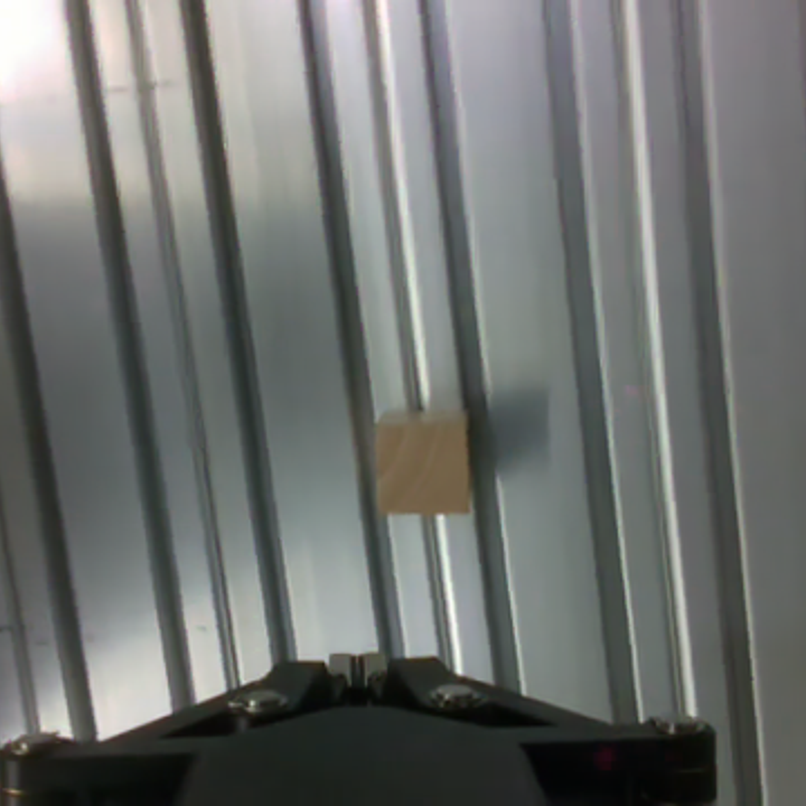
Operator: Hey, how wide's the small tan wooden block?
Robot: around 0.030 m
